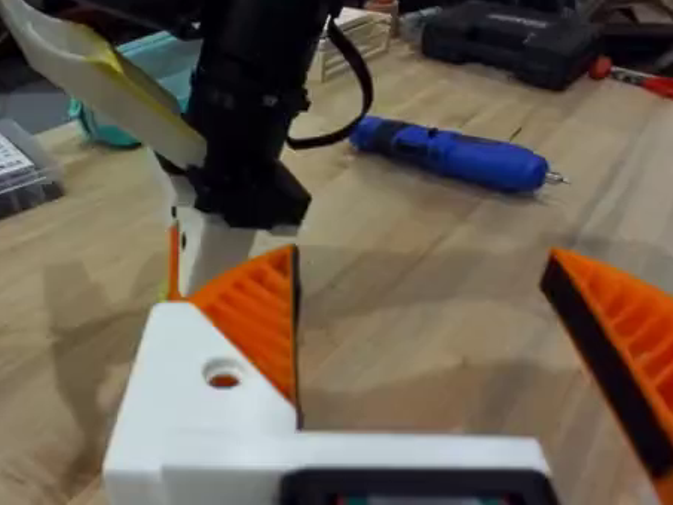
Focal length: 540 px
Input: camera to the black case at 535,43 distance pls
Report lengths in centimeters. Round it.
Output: About 76 centimeters
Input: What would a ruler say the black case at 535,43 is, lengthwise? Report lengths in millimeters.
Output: About 249 millimeters
